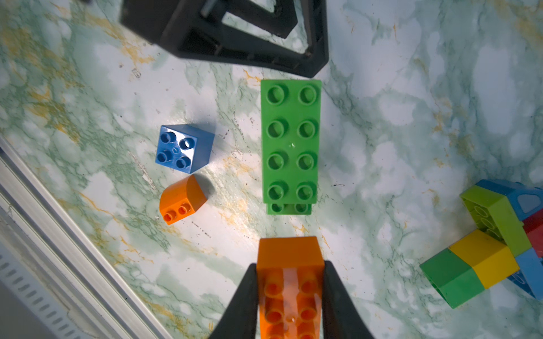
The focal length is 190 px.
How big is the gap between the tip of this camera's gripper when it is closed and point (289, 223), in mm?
120

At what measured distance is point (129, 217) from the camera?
0.694 feet

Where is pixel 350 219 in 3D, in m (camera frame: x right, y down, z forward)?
(0.078, 0.057, 0.215)

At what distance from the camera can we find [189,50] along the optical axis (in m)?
0.064

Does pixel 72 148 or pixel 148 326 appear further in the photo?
pixel 148 326

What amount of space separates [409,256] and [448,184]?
0.291 feet

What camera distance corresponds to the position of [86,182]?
0.665 ft

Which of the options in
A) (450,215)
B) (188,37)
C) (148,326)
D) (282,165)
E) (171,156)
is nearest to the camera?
(188,37)

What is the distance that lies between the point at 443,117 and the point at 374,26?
109 mm

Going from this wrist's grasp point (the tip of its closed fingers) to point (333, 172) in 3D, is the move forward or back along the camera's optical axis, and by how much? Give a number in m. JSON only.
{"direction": "forward", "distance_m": 0.108}

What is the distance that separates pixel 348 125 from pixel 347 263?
0.151 metres

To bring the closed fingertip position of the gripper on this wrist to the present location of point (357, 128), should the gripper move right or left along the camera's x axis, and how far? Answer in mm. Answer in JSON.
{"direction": "right", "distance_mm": 77}

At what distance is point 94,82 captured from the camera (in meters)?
0.183

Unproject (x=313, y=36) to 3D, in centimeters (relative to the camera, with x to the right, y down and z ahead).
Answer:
(1.5, -6.0, 9.4)

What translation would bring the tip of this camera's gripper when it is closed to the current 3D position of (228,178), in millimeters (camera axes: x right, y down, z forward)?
(-58, -38, 109)

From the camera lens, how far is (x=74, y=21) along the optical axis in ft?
0.565

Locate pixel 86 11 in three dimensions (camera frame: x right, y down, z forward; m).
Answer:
(-0.177, -0.130, 0.171)

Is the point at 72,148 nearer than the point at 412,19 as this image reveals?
No

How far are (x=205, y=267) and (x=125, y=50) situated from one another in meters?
0.226

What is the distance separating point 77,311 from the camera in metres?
0.235

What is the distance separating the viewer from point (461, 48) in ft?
0.592

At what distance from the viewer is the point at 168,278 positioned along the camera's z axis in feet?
0.748

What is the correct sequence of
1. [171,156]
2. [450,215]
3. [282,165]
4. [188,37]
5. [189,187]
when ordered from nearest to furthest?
[188,37] → [282,165] → [171,156] → [189,187] → [450,215]

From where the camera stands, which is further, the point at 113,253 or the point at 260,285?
the point at 113,253

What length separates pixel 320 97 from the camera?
96 millimetres

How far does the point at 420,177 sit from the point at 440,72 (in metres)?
0.100

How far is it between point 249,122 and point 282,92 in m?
0.104
